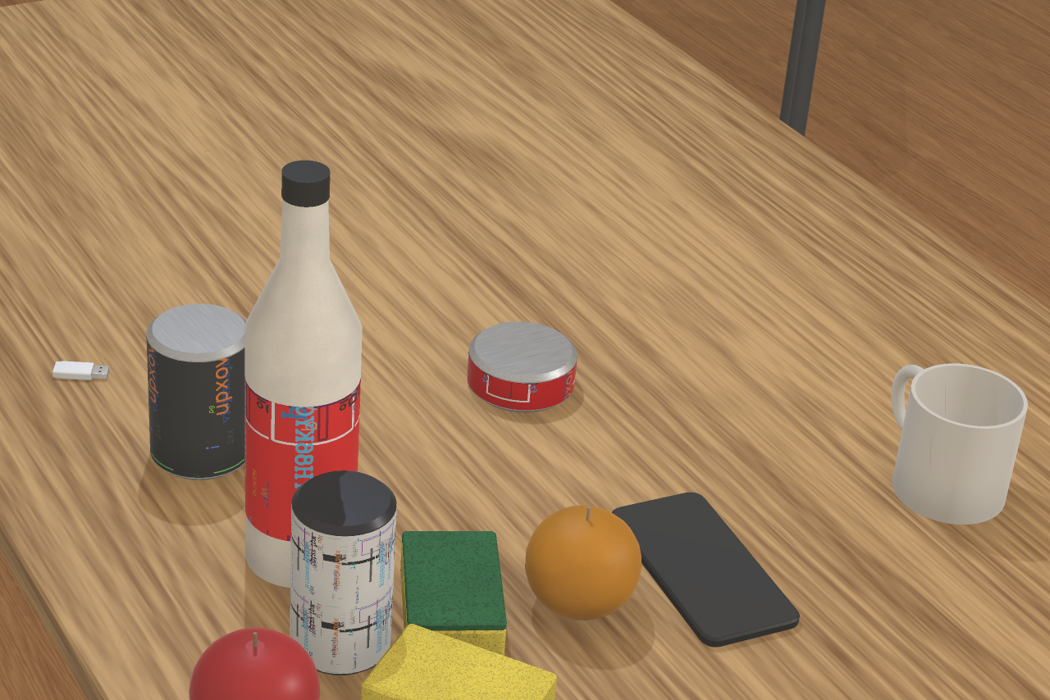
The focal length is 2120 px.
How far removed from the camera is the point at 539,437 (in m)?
1.62

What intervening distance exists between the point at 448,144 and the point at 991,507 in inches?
27.11

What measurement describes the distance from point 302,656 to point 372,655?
0.289ft

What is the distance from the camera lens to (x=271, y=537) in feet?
4.69

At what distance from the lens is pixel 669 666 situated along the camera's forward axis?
140.6 cm

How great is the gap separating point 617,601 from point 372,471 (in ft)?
0.80

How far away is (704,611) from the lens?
4.736 feet

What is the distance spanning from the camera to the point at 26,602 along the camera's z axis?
245.8cm

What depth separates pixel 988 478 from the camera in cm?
154.2

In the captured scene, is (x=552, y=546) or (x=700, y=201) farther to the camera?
(x=700, y=201)

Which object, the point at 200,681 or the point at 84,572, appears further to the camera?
the point at 84,572

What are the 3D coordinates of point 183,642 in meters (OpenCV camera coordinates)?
(-0.224, 0.192, 1.393)

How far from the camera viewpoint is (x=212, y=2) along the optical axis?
225.2 cm

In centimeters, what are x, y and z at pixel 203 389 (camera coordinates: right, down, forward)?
(-22.7, 2.8, 149.6)

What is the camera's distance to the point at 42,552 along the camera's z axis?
1462 millimetres

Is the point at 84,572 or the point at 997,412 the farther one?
the point at 997,412

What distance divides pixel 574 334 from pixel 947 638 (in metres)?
0.44
